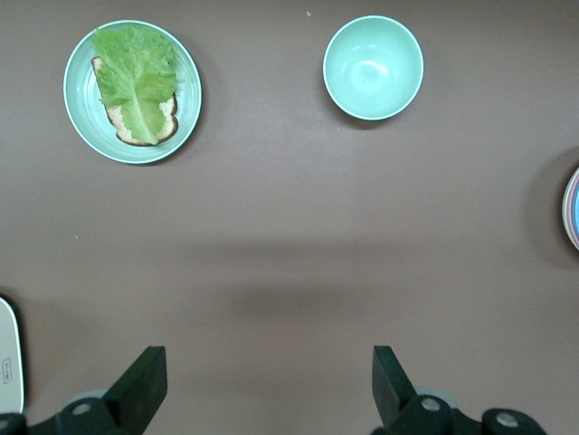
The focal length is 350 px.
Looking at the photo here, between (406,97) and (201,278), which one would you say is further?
(201,278)

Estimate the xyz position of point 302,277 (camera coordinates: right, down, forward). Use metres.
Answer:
(0.016, 0.089, 0.555)

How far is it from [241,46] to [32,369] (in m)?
0.623

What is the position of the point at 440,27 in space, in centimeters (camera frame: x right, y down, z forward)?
(21.6, -28.3, 50.8)

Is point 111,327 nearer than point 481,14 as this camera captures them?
No

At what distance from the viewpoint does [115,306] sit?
0.566 m

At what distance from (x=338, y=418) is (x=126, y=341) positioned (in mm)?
376

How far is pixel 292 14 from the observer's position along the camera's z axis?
0.508 m

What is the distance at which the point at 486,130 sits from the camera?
1.724ft

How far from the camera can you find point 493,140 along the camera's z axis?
20.75 inches

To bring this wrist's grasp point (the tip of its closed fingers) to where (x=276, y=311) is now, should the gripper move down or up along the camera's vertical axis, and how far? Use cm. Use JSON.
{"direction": "down", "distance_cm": 8.2}

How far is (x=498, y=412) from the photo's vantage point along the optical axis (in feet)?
0.326

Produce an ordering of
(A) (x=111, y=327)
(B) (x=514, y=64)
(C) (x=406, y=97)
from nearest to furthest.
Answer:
(C) (x=406, y=97) < (B) (x=514, y=64) < (A) (x=111, y=327)

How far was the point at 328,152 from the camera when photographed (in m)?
0.532

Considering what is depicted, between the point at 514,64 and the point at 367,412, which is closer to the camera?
the point at 514,64

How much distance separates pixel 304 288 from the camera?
1.827 ft

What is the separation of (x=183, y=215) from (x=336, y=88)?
0.298m

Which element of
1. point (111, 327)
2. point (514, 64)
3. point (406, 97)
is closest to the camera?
point (406, 97)

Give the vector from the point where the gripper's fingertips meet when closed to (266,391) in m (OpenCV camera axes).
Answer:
(-0.033, 0.219, 0.416)

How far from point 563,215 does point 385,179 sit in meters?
0.272

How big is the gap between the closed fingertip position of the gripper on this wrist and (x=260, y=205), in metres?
0.390

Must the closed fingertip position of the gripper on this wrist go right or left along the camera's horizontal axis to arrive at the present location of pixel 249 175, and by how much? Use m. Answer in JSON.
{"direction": "left", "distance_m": 0.056}

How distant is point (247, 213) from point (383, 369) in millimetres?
431

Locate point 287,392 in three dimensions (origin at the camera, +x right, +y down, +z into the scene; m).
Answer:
(-0.008, 0.285, 0.580)

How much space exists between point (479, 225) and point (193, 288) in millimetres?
461

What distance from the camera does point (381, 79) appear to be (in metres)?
0.507

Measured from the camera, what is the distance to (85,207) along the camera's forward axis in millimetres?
547
